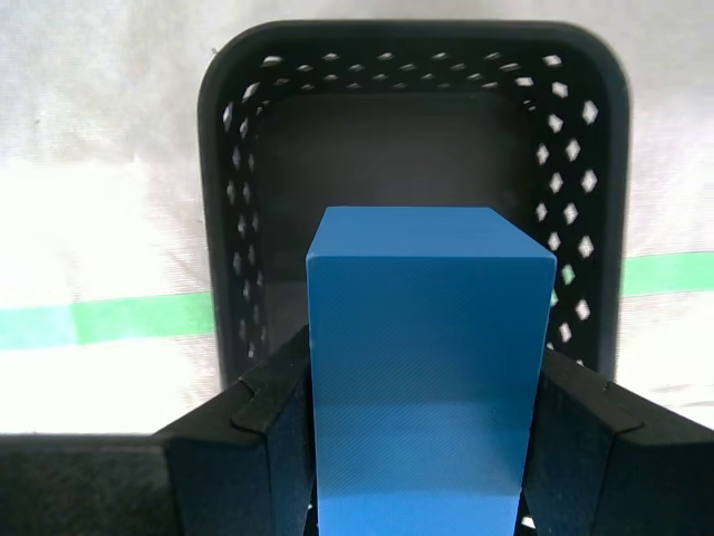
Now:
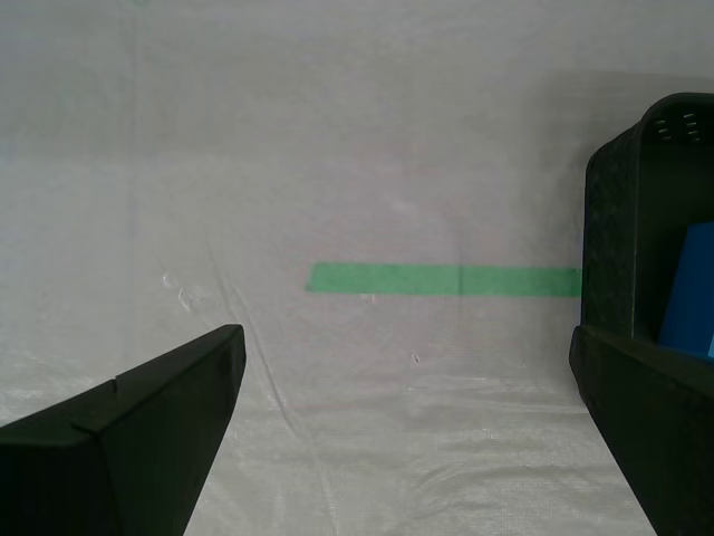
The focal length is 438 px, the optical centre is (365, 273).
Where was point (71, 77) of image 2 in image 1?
out of view
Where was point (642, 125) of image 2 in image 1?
[208, 85]
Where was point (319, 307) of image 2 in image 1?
out of view
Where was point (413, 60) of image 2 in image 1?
out of view
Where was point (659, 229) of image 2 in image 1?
hidden
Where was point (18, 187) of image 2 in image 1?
out of view
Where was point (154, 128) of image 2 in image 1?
out of view
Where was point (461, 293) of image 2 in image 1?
[85, 340]
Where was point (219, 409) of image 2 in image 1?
on the gripper
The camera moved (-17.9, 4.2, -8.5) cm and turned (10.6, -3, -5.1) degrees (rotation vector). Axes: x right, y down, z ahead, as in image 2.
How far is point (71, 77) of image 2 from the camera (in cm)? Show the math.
Match in image 1: out of view, so can't triangulate
Depth by eye ≈ 27.0 cm
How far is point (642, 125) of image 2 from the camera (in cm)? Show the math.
Match in image 1: (208, 85)
Lens distortion: small
Without the rotation = (208, 85) rotated by (-10.6, 3, 5.1) degrees = (254, 166)
Disparity in x = 254 − 642 = -388 px
Pixels from centre = 254 − 365 = -111 px
Depth = (focal length × move right − pixels from centre × move ahead) ÷ disparity = (438 × (-17.9) − (-111) × (-8.5)) ÷ (-388) = (-7840.2 − 943.5) ÷ (-388) = -8783.7 ÷ (-388) = 22.6 cm
